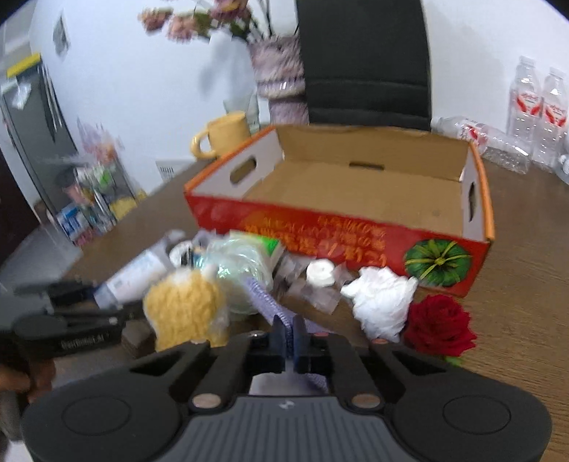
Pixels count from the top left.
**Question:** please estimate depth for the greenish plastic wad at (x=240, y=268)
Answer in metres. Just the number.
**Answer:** 0.207

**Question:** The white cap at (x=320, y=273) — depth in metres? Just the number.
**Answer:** 0.254

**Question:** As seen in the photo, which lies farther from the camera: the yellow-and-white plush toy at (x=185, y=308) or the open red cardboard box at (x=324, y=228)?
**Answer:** open red cardboard box

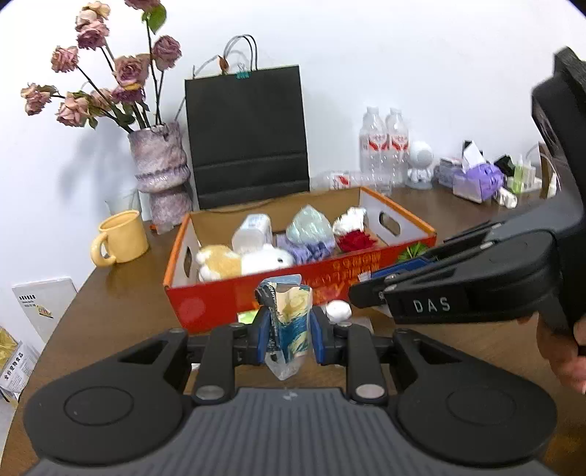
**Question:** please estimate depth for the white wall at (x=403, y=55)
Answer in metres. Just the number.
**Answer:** 0.591

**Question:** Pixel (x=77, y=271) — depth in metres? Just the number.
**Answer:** 0.725

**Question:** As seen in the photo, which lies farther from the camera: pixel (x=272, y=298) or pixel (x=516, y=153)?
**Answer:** pixel (x=516, y=153)

